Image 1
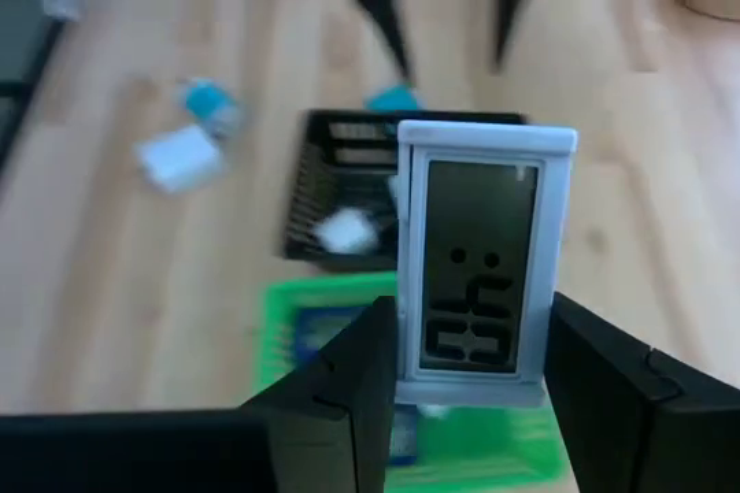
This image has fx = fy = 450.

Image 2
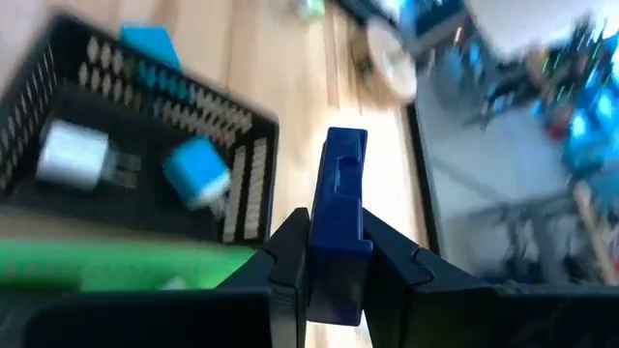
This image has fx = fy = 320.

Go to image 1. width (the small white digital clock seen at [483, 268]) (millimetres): 32
